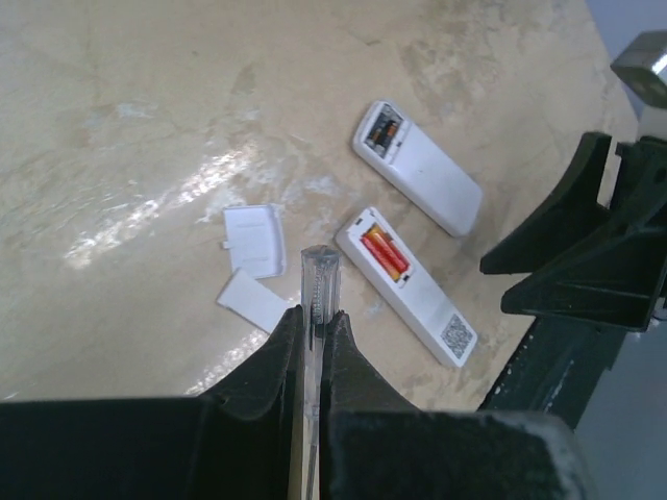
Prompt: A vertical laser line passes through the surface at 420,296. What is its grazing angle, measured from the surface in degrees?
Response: 88

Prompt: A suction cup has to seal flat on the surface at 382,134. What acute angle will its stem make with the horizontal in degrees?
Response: 90

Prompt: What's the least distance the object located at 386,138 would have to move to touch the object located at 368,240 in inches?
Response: 1.4

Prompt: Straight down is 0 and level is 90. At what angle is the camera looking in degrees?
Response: 31

